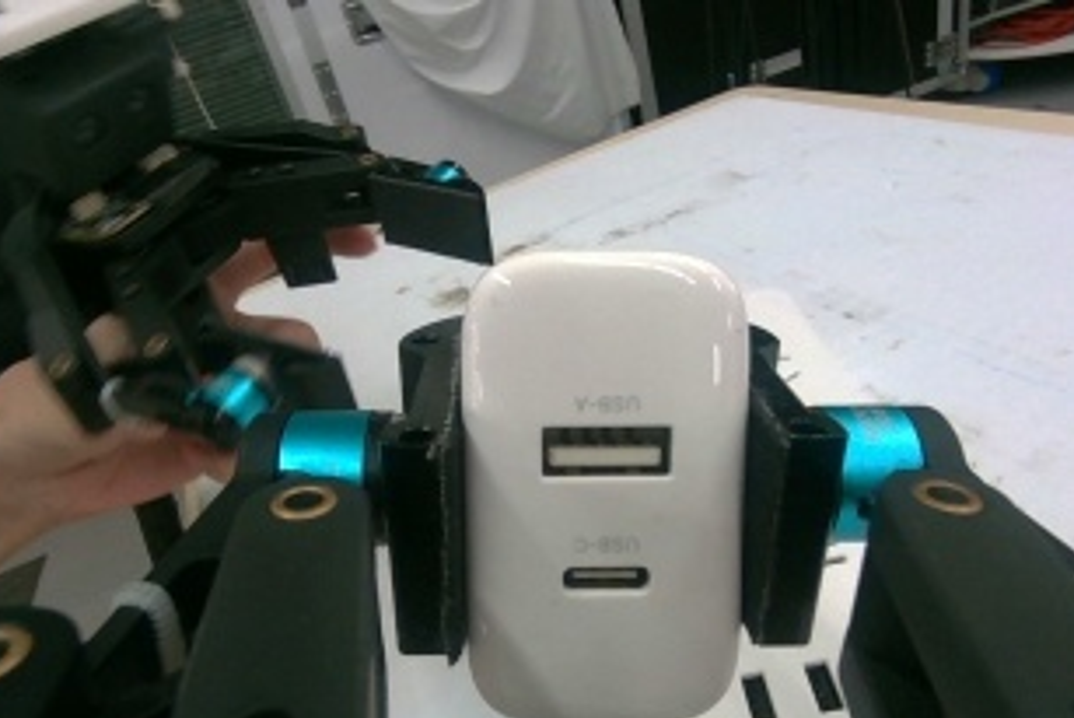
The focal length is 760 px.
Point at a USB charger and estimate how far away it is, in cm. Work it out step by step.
Location: (603, 478)
Opposite edges: (470, 488), (739, 488)
Span in the image = 739 - 470 = 269 px
Actual span ≈ 3.3 cm
Depth = focal length * actual span / span in the image = 760 * 3.3 / 269 = 9.3 cm
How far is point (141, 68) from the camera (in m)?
0.21
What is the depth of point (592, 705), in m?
0.09
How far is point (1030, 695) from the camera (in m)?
0.05
